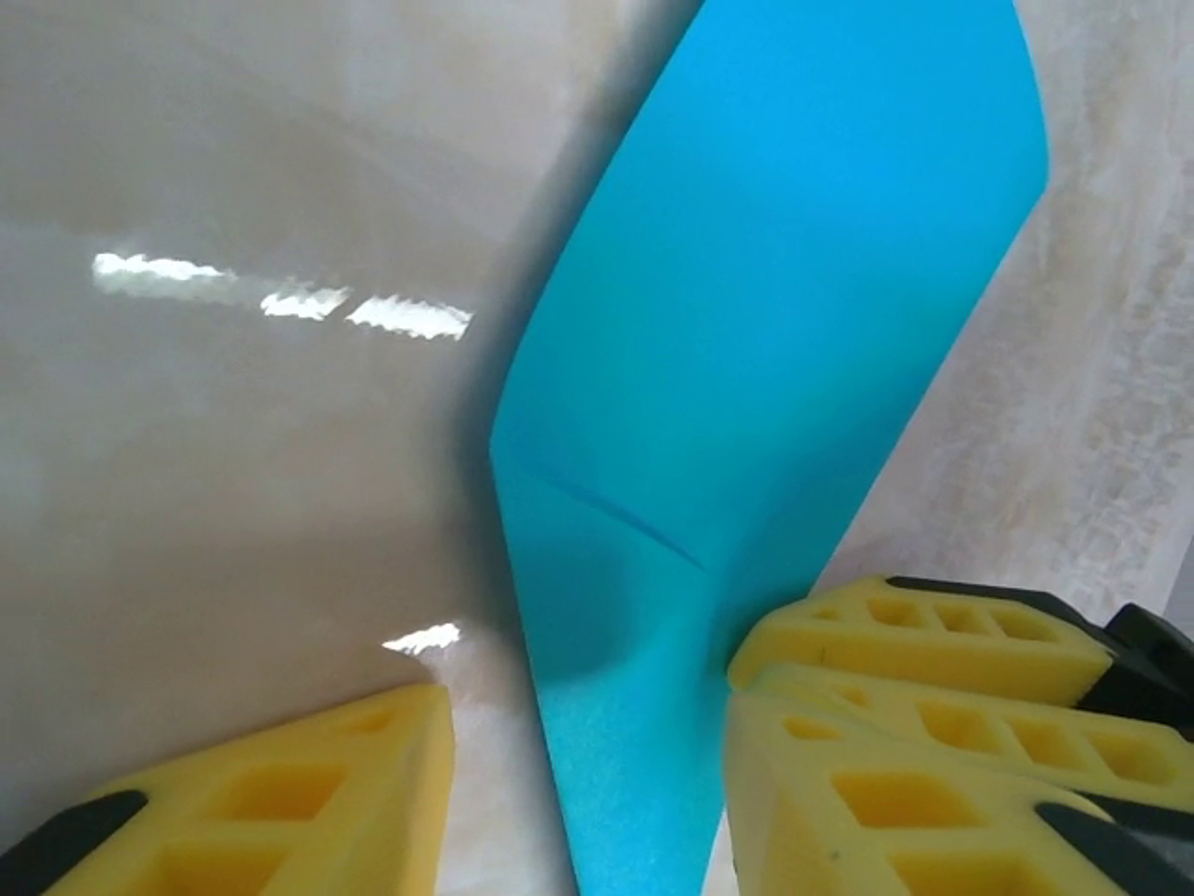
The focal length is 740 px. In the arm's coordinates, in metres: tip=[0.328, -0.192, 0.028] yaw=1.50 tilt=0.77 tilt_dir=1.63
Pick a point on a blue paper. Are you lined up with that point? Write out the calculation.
Blue paper: pixel (823, 182)
Going straight down, the gripper lands at: (535, 681)
Error right in the image ≈ 0.048 m
Error up in the image ≈ 0.065 m
Image right, in the arm's axes = (cos(yaw), sin(yaw)) = (cos(1.50), sin(1.50)) = (0.071, 0.997)
Image up, in the arm's axes = (-sin(yaw), cos(yaw)) = (-0.997, 0.071)
Move = error right * image right + error up * image up = 0.048 * (0.071, 0.997) + 0.065 * (-0.997, 0.071) = (-0.061, 0.052) m
New position = tip + move = (0.328, -0.192) + (-0.061, 0.052) = (0.267, -0.140) m
Distance to move = sqrt((-0.061)^2 + 0.052^2) = 0.080 m
Lined up (within 0.02 m)? 0.080 >= 0.02, so no
